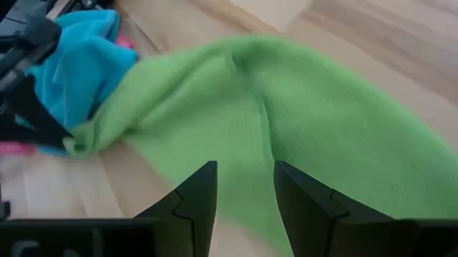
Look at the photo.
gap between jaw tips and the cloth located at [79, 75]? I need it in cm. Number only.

25.6

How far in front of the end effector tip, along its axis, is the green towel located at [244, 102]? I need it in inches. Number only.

4.0

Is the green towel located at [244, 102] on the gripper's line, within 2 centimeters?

yes

